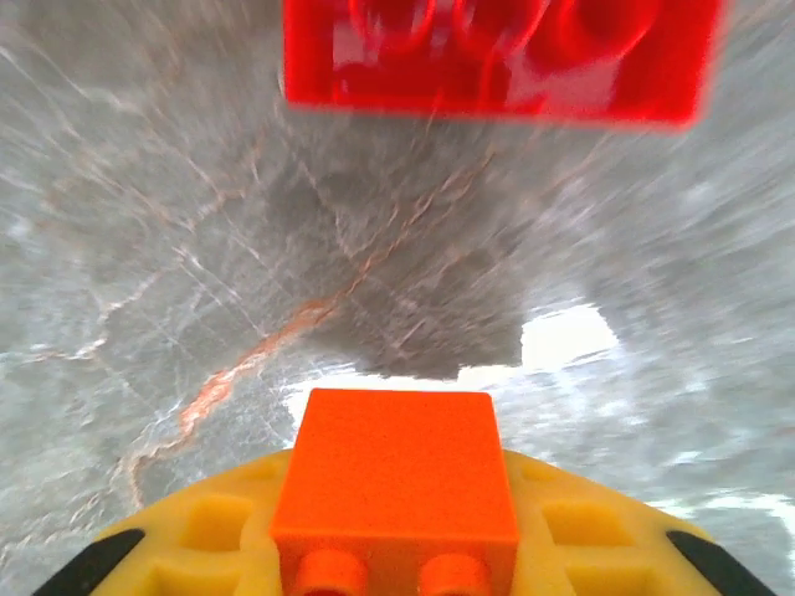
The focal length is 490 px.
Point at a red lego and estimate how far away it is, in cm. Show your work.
Location: (603, 61)
Endpoints: (286, 63), (708, 63)
Size in the image = 708 - 286 = 422 px
True size: about 6.4 cm
Distance = focal length * true size / size in the image = 490 * 6.4 / 422 = 7.4 cm
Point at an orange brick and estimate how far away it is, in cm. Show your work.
Location: (395, 505)
Endpoints: (282, 492), (509, 492)
Size in the image = 509 - 282 = 227 px
True size: about 2.8 cm
Distance = focal length * true size / size in the image = 490 * 2.8 / 227 = 6.0 cm
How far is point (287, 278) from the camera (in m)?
0.110
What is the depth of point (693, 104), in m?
0.073
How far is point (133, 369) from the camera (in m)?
0.120
